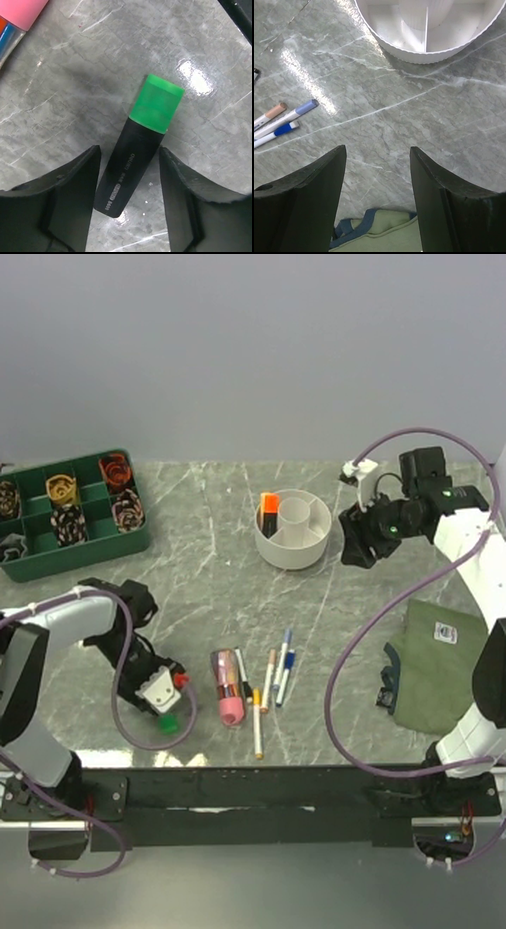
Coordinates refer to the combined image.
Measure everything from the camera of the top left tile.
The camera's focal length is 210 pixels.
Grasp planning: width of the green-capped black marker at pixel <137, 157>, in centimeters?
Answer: 2.7
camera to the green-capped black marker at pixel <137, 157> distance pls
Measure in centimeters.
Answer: 13.6
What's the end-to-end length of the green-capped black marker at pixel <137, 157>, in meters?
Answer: 0.101
